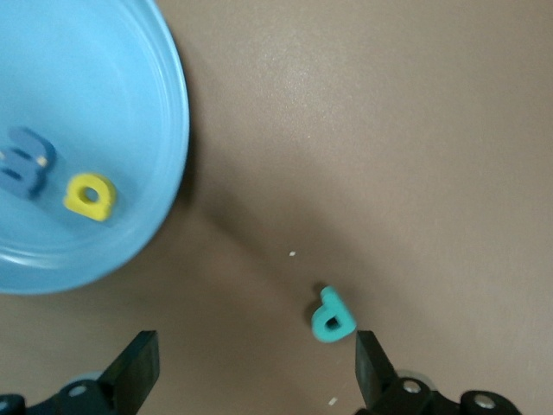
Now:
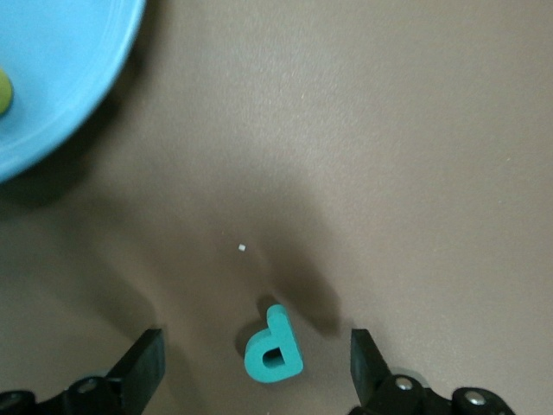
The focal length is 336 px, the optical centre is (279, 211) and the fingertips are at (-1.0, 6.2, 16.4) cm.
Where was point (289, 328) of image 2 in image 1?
[339, 301]
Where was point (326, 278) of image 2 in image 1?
[364, 260]
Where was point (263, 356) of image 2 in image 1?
[325, 324]
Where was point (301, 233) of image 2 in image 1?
[334, 232]
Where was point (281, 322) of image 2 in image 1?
[332, 298]
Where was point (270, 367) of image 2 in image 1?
[331, 330]
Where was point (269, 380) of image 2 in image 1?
[333, 340]
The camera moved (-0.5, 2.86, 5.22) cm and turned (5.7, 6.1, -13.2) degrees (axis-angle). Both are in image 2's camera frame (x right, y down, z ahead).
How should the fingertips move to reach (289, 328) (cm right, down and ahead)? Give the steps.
Same point in image 1: (339, 301)
Lens distortion: small, but there's too little parallax to triangulate reliably
Estimated depth ≈ 15.0 cm
Right of the camera = (x − centre x) × depth ÷ focal length = (289 − 279) × 15.0 ÷ 336 = 0.4 cm
Down from the camera = (y − centre y) × depth ÷ focal length = (328 − 211) × 15.0 ÷ 336 = 5.2 cm
From the fingertips = (right, down, depth) − fingertips = (0.4, 5.2, 15.0) − (-1.0, 6.2, 16.4) = (1.4, -1.0, -1.4) cm
Between the fingers? maybe
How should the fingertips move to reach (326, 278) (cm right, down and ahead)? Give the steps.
Same point in image 1: (364, 260)
Lens distortion: small
With the camera's turn undone = (364, 260) rotated by (-5.7, -6.1, 13.2) degrees = (311, 307)
Shift in y = 307 − 278 = 29 px
Pixels from centre = 307 − 211 = 96 px
Depth = (focal length × move down − pixels from centre × move ahead) ÷ shift = (336 × 2.86 − 96 × 5.22) ÷ 29 = (960.96 − 501.12) ÷ 29 = 459.84 ÷ 29 = 15.9 cm
Right of the camera = (x − centre x) × depth ÷ focal length = (326 − 279) × 15.9 ÷ 336 = 2.2 cm
Down from the camera = (y − centre y) × depth ÷ focal length = (278 − 211) × 15.9 ÷ 336 = 3.2 cm
From the fingertips = (right, down, depth) − fingertips = (2.2, 3.2, 15.9) − (-1.0, 6.2, 16.4) = (3.2, -3.0, -0.5) cm
Between the fingers? no
